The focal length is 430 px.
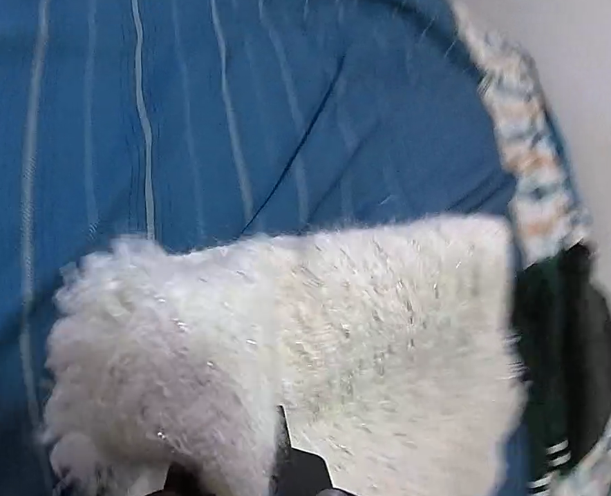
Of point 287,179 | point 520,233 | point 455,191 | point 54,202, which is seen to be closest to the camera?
point 54,202

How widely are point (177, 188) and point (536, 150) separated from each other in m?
0.86

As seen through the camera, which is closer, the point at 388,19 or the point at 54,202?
the point at 54,202

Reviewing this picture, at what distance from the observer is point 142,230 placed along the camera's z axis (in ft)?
0.71

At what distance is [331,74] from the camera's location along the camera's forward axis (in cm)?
37.5

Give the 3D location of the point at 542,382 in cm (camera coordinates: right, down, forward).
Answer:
(34.1, 17.4, 51.2)

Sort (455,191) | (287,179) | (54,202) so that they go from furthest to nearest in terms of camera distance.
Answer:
1. (455,191)
2. (287,179)
3. (54,202)

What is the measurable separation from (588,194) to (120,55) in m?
1.22

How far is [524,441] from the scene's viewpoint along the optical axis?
51.1 cm

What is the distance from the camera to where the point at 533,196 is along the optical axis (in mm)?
726

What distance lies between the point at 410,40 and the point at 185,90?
1.162 ft

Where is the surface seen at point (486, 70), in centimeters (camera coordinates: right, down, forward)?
(34.9, -34.0, 70.9)

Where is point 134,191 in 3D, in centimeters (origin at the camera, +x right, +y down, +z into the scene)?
(-9.2, -3.3, 21.9)

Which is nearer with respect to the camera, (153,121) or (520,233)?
(153,121)

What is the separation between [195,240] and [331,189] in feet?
0.41

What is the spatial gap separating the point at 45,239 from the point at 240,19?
247mm

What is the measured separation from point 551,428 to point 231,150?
565mm

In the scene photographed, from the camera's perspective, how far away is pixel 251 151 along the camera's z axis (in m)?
0.28

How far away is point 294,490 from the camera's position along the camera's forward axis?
0.08m

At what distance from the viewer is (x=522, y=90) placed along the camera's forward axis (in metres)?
0.90

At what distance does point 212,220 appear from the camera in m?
0.25

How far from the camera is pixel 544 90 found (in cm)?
108.0

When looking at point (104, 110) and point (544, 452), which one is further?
point (544, 452)
